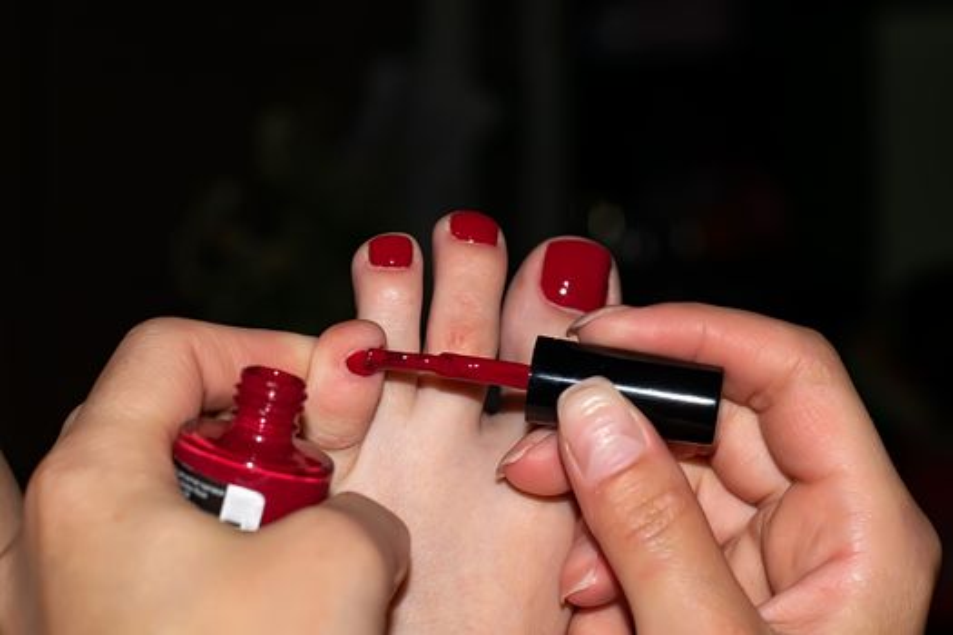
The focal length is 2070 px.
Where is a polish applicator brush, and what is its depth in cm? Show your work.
Location: (572, 365)
Edges: (351, 354), (717, 398)
Apparent size = √((717 - 351)² + (398 - 354)²) = 369 px
Actual size ≈ 6.6 cm
Distance from the camera = focal length · actual size / apparent size = 2070 · 6.6 / 369 = 37.0 cm
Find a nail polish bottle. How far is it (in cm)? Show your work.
Location: (253, 454)
Edges: (215, 514), (302, 381)
Apparent size = √((302 - 215)² + (514 - 381)²) = 159 px
Actual size ≈ 2.7 cm
Distance from the camera = focal length · actual size / apparent size = 2070 · 2.7 / 159 = 35.2 cm
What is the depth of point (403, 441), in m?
0.437
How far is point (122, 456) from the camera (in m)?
0.346
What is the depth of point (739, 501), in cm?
43.6
